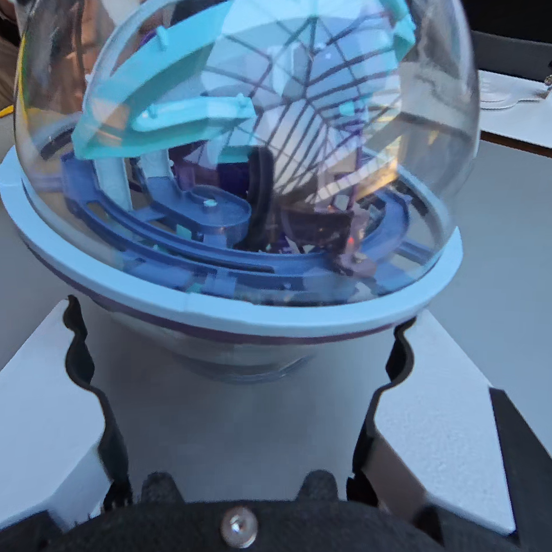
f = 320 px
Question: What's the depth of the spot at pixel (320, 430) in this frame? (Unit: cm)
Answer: Roughly 15.7 centimeters.

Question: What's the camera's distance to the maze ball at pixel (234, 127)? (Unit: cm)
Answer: Roughly 7.3 centimeters.

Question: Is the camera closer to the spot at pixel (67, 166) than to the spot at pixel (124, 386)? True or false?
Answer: True.

